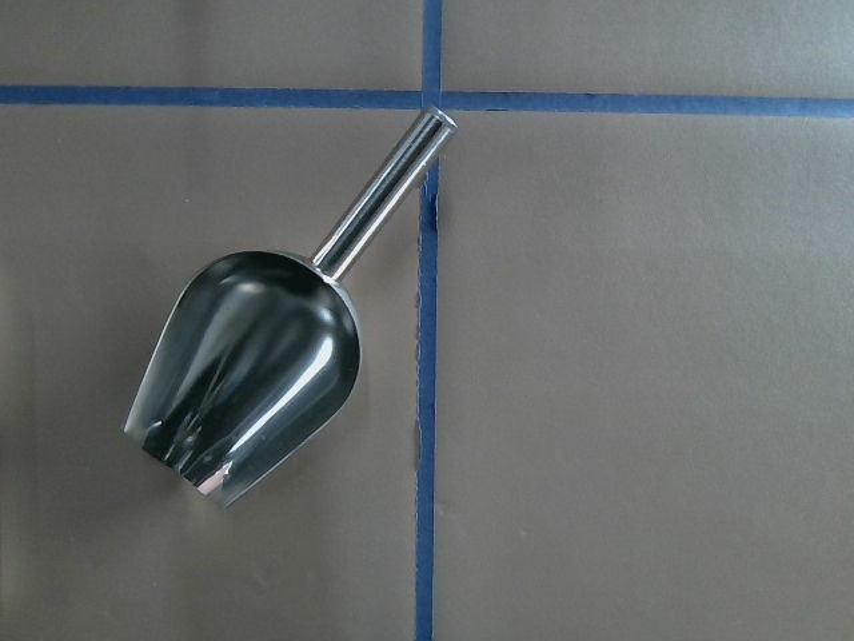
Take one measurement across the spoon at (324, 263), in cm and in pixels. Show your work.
Actual size ≈ 22.9 cm
Endpoints: (173, 468), (438, 111)
Size in the image = √((438 − 173)² + (468 − 111)²) = 445 px
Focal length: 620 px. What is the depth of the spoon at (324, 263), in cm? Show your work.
Depth = focal length × actual size / size in the image = 620 × 22.9 / 445 = 31.9 cm
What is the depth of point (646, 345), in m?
0.349
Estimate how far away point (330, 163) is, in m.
0.341
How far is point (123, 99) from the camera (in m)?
0.337
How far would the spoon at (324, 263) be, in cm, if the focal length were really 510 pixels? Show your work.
Depth = focal length × actual size / size in the image = 510 × 22.9 / 445 = 26.2 cm
